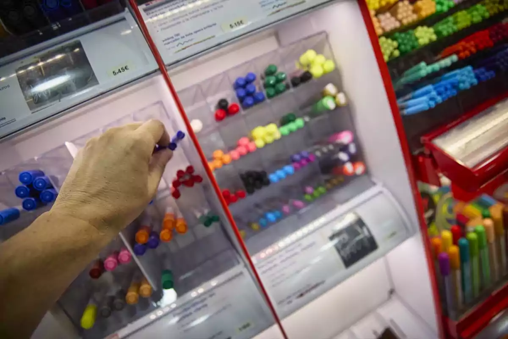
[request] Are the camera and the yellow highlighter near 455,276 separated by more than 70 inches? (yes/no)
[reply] no
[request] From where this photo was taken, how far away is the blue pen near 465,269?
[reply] about 29.8 inches
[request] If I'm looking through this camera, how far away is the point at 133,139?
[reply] about 20.1 inches
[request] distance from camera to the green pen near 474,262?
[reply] about 30.1 inches
